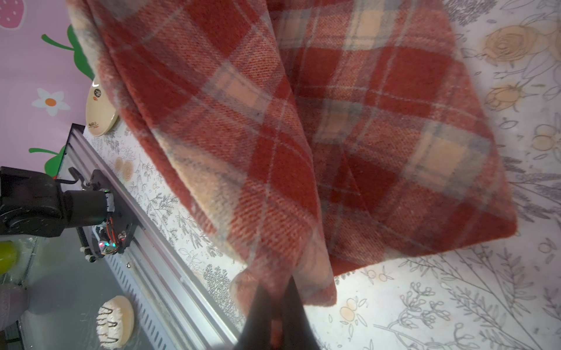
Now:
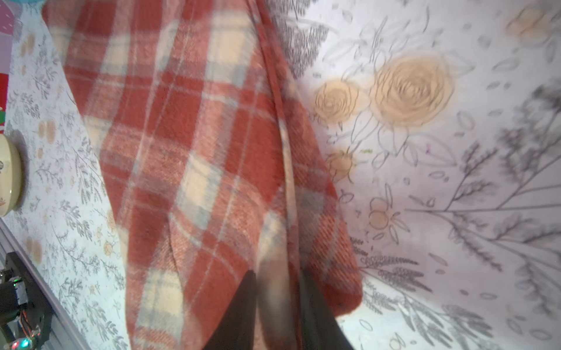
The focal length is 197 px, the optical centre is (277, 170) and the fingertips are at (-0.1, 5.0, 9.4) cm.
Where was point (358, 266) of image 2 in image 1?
[511, 183]
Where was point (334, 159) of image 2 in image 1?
[499, 92]
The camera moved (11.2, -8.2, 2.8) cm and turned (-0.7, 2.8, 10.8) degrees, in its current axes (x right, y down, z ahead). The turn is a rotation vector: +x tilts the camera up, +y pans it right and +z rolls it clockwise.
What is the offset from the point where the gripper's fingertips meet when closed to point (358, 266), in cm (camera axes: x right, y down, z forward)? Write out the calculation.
Match in image 1: (511, 183)
Lens distortion: small
Without the rotation = (511, 183) rotated by (0.7, -2.8, -10.8) degrees = (487, 139)
Parallax in x = 487 − 358 = 129 px
Pixels from centre = 487 − 277 = 210 px
Depth = (focal length × move right − pixels from centre × move ahead) ÷ parallax = (197 × 11.2 − 210 × 2.8) ÷ 129 = (2206.4 − 588) ÷ 129 = 1618.4 ÷ 129 = 12.5 cm
Right of the camera ≈ 5.2 cm
Down from the camera ≈ 5.8 cm
From the fingertips = (right, down, depth) − fingertips = (5.2, 5.8, 12.5) − (-0.1, 5.0, 9.4) = (5.3, 0.8, 3.1) cm
Between the fingers? no
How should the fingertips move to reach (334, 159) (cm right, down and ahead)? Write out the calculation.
Match in image 1: (499, 92)
Lens distortion: small
Without the rotation = (499, 92) rotated by (0.7, -2.8, -10.8) degrees = (462, 55)
Parallax in x = 462 − 334 = 128 px
Pixels from centre = 462 − 277 = 185 px
Depth = (focal length × move right − pixels from centre × move ahead) ÷ parallax = (197 × 11.2 − 185 × 2.8) ÷ 128 = (2206.4 − 518) ÷ 128 = 1688.4 ÷ 128 = 13.2 cm
Right of the camera = (x − centre x) × depth ÷ focal length = (334 − 277) × 13.2 ÷ 197 = 3.8 cm
Down from the camera = (y − centre y) × depth ÷ focal length = (159 − 170) × 13.2 ÷ 197 = -0.7 cm
From the fingertips = (right, down, depth) − fingertips = (3.8, -0.7, 13.2) − (-0.1, 5.0, 9.4) = (3.9, -5.7, 3.8) cm
Between the fingers? no
